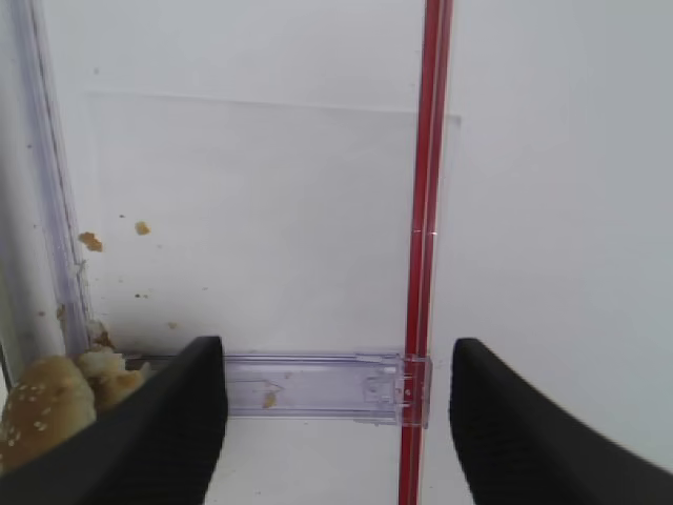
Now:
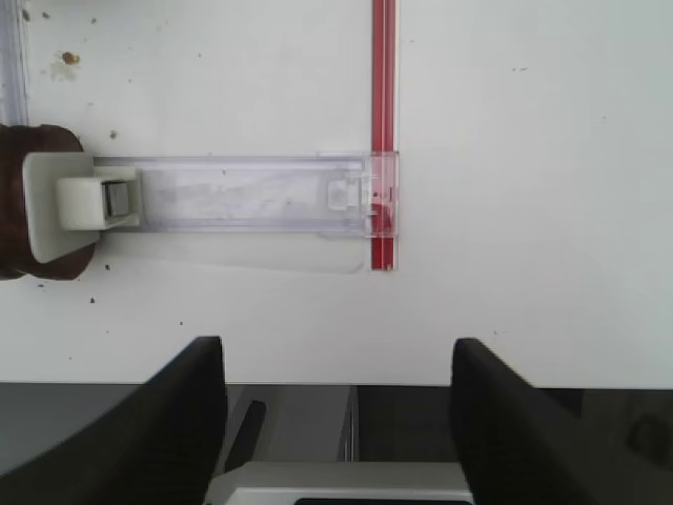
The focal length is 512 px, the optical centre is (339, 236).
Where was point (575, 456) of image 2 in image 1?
on the gripper
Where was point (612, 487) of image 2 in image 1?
on the gripper
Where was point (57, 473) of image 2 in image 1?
on the gripper
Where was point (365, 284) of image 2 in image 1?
out of view
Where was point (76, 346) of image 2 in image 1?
out of view
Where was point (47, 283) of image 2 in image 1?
out of view
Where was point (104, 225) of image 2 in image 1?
out of view
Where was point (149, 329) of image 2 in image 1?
out of view
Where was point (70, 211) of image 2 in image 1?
out of view
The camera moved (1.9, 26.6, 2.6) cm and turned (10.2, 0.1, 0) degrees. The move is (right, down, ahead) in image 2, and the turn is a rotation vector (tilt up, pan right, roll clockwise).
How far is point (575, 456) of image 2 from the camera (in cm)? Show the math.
Match in image 1: it moves with the camera, so can't triangulate
Estimated depth ≈ 7.2 cm
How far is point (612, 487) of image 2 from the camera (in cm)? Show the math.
Match in image 1: it moves with the camera, so can't triangulate
Estimated depth ≈ 6.4 cm
